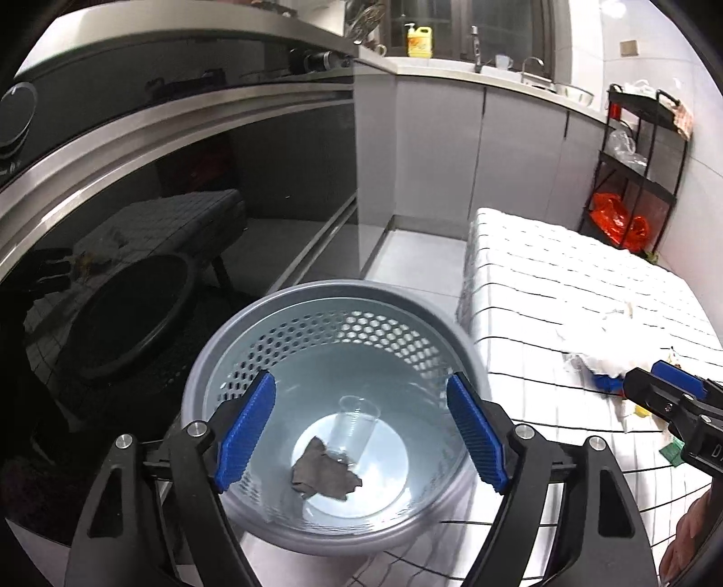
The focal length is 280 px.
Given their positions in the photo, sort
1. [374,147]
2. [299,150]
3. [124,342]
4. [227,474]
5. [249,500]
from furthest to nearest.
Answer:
[374,147]
[299,150]
[124,342]
[249,500]
[227,474]

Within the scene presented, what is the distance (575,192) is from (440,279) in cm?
74.1

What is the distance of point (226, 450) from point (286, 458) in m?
0.343

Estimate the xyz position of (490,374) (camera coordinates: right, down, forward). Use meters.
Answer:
(0.122, 0.068, 0.237)

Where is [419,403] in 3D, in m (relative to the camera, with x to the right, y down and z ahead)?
(0.071, 0.125, 0.322)

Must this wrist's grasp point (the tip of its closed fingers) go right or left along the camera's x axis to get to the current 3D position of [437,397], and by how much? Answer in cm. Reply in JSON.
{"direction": "right", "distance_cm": 8.3}

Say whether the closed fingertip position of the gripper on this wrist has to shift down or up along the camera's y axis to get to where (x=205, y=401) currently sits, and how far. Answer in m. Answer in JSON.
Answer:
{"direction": "down", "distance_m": 0.054}

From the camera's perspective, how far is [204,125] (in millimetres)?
212

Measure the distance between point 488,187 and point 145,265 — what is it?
1182 mm

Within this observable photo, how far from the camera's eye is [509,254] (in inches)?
15.25

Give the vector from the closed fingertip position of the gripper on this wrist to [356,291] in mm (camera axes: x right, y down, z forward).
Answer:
(-6, -46, 172)

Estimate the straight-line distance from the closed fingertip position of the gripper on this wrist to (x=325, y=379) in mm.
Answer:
268

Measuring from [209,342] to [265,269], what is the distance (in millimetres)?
179

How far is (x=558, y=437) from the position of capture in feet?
0.588

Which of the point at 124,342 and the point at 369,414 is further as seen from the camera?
the point at 369,414

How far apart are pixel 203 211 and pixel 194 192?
0.085 feet

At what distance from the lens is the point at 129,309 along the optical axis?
19.9 centimetres

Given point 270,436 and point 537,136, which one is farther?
point 537,136

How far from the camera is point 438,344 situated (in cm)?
26.7

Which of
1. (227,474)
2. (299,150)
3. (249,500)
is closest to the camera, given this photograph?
(227,474)

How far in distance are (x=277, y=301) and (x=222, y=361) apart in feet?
0.288

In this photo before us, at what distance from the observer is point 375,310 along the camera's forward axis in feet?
1.006

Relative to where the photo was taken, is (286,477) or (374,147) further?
(374,147)

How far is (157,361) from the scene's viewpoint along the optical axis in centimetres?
23.9

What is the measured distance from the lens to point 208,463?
0.195 ft

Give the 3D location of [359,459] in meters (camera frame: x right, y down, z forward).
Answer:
(-0.005, 0.238, 0.371)

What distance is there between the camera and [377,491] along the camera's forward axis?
12.94 inches
